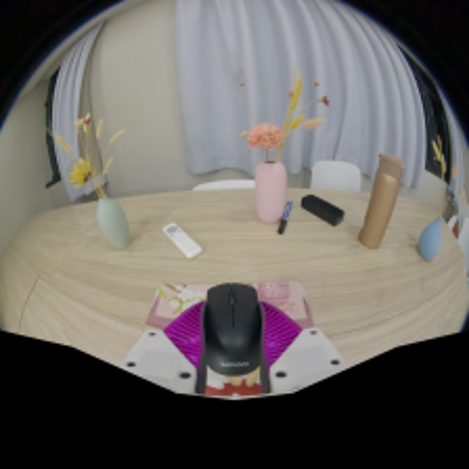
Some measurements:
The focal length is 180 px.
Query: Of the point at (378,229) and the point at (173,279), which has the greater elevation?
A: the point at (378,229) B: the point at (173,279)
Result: A
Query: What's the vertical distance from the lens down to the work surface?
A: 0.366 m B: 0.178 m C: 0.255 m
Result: C
